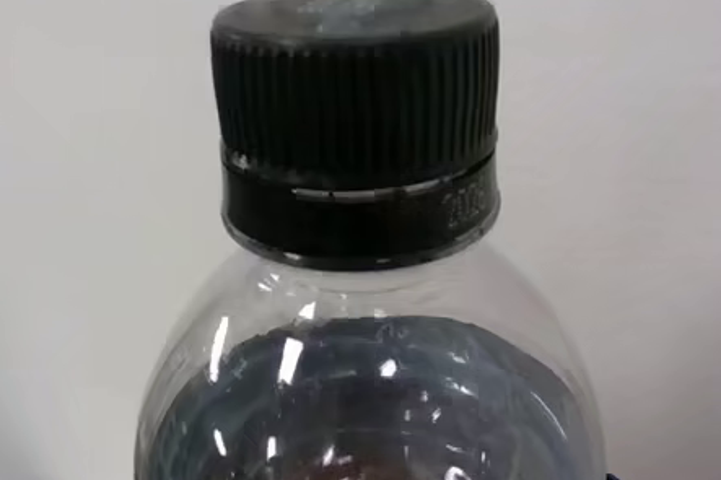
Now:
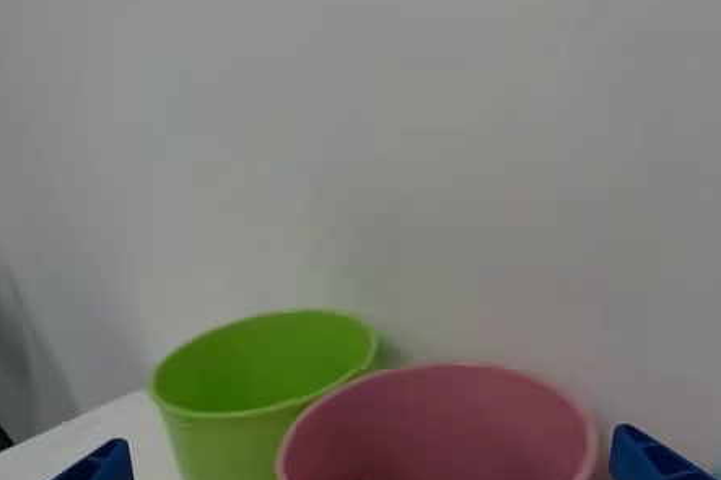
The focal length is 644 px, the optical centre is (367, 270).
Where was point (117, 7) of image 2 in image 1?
out of view
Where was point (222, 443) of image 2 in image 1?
out of view
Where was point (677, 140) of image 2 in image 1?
out of view
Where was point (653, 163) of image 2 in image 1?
out of view
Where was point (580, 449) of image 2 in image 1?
out of view
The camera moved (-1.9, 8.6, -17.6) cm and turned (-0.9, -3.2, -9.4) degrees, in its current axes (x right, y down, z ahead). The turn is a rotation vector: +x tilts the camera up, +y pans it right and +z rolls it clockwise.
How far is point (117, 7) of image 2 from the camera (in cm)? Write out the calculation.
Match in image 1: out of view, so can't triangulate
Depth by eye: about 63.4 cm
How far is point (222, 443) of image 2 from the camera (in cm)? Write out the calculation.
Match in image 1: out of view, so can't triangulate
Depth by eye: about 39.3 cm
